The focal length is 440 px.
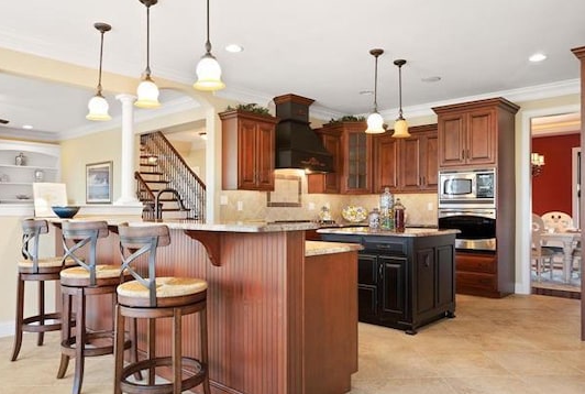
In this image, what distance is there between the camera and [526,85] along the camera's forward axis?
5748 mm

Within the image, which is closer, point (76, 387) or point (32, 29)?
point (76, 387)

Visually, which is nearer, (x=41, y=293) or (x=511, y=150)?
(x=41, y=293)

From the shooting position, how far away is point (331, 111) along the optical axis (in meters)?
7.48

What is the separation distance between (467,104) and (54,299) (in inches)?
212

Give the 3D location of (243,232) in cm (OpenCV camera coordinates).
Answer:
(-27, 20, 240)

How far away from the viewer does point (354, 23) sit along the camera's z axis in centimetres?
384

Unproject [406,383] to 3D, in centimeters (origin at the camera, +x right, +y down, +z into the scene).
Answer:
(75, 123, 286)

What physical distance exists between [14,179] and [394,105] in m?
8.73

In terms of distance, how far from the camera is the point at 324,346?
2571 mm

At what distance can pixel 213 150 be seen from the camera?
230 inches

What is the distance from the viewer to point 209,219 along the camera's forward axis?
6.01 meters

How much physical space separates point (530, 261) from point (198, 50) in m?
5.01

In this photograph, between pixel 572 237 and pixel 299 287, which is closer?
pixel 299 287

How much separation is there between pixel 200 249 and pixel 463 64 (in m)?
3.77

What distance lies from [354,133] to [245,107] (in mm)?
2171

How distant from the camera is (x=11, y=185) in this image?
10140 mm

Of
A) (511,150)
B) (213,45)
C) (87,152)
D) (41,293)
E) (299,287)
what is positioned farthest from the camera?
(87,152)

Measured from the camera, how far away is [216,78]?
2.97 m

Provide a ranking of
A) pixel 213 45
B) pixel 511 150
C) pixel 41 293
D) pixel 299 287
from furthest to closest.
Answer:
pixel 511 150 → pixel 213 45 → pixel 41 293 → pixel 299 287

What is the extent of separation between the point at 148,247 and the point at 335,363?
131 centimetres

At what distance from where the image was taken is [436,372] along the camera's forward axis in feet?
9.99

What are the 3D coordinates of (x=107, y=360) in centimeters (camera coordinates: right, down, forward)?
(-142, 125, 336)
